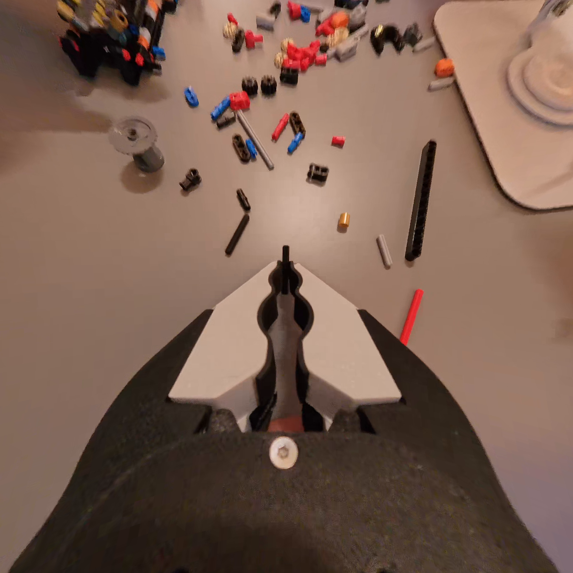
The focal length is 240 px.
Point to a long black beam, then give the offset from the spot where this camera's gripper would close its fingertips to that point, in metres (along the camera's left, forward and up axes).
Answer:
[421, 198], offset (-0.100, 0.026, 0.050)

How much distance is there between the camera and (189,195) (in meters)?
0.174

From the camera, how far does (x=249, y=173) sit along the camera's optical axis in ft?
0.596

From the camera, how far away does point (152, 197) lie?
0.561 ft

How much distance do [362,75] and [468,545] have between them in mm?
290

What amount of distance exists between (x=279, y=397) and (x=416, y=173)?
7.76 inches

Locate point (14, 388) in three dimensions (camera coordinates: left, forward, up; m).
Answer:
(0.154, 0.136, -0.058)

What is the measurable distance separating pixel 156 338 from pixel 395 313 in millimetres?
156

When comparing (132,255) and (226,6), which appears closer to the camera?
(132,255)

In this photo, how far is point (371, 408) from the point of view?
0.062m

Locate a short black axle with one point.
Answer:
(285,268)

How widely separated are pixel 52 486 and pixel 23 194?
0.181 m

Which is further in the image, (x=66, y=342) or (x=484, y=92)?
(x=484, y=92)

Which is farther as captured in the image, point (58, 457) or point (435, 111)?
point (435, 111)

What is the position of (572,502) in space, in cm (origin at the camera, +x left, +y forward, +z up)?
(-16.9, 14.2, -12.8)

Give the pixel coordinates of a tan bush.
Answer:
[343, 219]

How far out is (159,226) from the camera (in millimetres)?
167

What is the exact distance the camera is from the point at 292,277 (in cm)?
12.7

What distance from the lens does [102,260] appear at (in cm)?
15.8

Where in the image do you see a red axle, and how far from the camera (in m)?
(411, 315), 0.159 m

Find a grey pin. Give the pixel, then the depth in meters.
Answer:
[383, 250], 0.170 meters

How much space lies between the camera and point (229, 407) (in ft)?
0.212
